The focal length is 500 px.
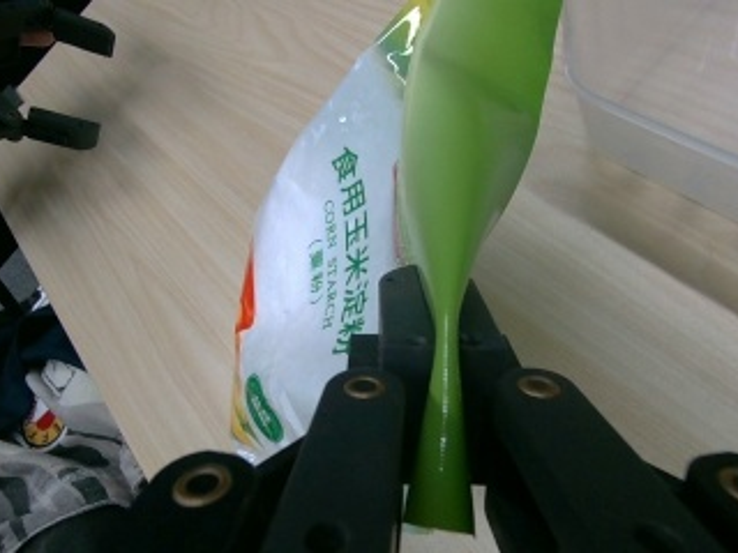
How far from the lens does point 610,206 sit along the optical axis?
0.710ft

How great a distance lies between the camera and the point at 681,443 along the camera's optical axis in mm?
177

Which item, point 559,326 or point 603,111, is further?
point 559,326

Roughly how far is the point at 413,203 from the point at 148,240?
0.285 metres

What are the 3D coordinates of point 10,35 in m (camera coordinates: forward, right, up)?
(0.347, -0.248, 0.167)

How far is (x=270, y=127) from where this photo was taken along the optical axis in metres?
0.325

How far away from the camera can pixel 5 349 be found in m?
0.384

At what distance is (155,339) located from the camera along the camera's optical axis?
30.2 centimetres

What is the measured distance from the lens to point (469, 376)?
8.1cm

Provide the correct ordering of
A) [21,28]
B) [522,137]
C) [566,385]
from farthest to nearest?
1. [21,28]
2. [522,137]
3. [566,385]

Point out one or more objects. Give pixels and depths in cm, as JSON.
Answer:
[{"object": "tub", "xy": [720, 127], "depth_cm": 21.0}]

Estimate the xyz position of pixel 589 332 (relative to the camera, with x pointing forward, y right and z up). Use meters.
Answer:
(0.202, 0.090, -0.023)

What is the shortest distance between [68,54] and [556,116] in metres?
0.469

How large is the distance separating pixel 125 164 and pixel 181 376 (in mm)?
186

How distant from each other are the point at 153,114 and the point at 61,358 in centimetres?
19.2

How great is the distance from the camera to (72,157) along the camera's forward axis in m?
0.413

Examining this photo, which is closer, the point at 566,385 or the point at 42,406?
the point at 566,385

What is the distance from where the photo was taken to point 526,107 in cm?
10.3
